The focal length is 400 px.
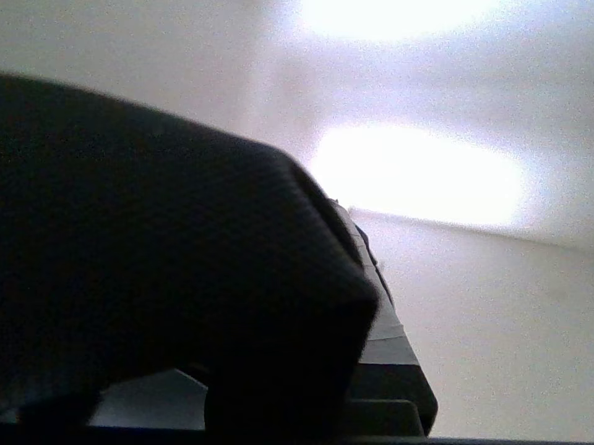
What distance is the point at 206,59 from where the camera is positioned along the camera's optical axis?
393 mm

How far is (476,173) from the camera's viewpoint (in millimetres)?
510

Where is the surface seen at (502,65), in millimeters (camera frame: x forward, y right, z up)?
(382, 186, 144)

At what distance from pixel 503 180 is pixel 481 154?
50mm

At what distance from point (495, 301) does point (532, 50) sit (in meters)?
0.322

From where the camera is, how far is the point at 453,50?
388 mm

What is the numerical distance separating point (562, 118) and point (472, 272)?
0.240 meters

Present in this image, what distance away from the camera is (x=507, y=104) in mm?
414

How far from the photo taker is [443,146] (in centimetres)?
49.6

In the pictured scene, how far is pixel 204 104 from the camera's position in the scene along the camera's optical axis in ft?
1.316

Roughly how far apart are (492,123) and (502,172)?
78 millimetres

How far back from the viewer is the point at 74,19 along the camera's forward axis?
26.7cm

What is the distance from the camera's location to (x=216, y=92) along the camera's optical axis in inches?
16.27

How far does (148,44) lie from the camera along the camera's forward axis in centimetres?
32.8

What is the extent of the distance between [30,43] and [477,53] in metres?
0.363

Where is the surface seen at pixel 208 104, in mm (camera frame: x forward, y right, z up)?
(407, -91, 121)

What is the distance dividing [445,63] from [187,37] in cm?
24.6

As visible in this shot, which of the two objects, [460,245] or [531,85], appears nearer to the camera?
[531,85]

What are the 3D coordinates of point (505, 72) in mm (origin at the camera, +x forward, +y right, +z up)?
(387, 192, 139)

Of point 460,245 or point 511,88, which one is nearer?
point 511,88
